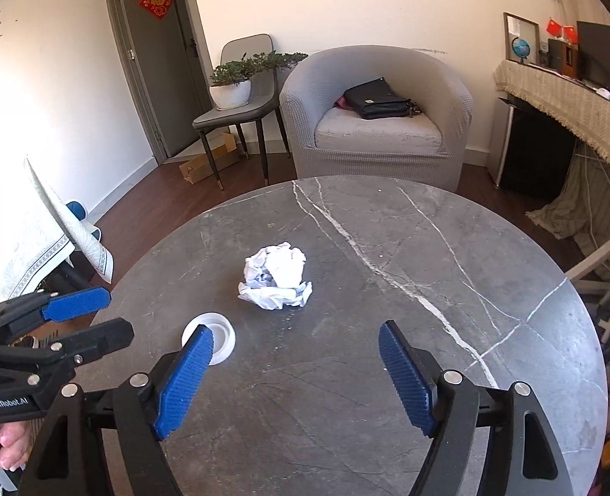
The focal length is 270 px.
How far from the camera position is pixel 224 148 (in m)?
1.654

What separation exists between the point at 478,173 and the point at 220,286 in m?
1.582

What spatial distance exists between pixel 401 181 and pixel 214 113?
1265mm

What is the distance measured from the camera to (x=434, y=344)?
0.511 feet

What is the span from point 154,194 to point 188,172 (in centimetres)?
28.9

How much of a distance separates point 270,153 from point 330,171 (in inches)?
34.16

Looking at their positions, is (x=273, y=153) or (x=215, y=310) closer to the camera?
(x=215, y=310)

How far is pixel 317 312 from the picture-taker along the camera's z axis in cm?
19.0

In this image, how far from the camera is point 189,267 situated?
244mm

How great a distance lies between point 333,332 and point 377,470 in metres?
0.099

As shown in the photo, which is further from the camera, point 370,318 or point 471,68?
point 471,68

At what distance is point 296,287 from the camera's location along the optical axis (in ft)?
0.594

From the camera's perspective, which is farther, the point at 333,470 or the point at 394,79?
the point at 394,79

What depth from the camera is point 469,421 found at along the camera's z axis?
0.049 metres

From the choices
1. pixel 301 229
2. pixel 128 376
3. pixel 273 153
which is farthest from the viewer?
pixel 273 153

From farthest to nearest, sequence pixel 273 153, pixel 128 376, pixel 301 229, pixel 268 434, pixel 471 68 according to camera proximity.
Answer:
pixel 273 153 > pixel 471 68 > pixel 301 229 > pixel 128 376 > pixel 268 434

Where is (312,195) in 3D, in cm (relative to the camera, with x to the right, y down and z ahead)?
(0.9, -6.0, 30.4)

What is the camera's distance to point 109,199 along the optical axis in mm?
1648

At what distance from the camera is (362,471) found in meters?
0.105

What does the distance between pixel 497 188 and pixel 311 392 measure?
1.506m

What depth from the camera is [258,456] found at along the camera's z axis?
0.118 metres

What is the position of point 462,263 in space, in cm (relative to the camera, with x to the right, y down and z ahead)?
(13.7, 1.3, 20.2)

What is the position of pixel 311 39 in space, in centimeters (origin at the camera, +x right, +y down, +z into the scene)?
(5.0, -114.6, 113.0)
